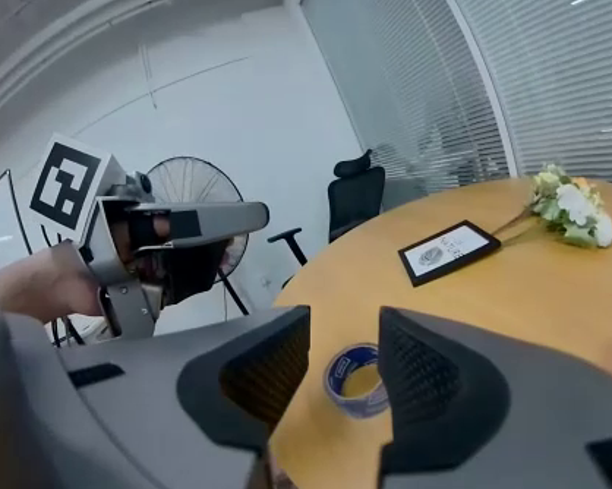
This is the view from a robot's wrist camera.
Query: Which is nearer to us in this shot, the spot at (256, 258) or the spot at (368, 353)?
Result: the spot at (368, 353)
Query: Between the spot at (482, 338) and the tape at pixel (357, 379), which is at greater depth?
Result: the tape at pixel (357, 379)
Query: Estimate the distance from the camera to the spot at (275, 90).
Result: approximately 144.6 centimeters
